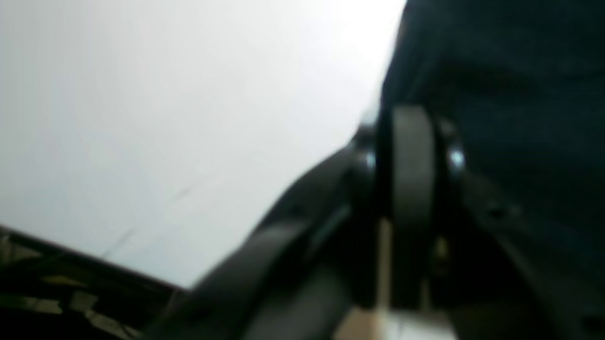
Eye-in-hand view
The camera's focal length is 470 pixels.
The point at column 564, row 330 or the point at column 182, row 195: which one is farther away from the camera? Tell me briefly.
The point at column 182, row 195 is deeper.
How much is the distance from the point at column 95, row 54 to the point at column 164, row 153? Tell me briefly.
About 4.2 cm.
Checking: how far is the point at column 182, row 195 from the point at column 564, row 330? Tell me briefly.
Somewhere around 12.8 cm.
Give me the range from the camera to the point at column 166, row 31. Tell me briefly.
Approximately 17.3 cm.
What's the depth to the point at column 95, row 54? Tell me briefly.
Around 17.3 cm.
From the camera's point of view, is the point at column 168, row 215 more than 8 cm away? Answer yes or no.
yes
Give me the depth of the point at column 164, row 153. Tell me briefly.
Close to 16.6 cm.
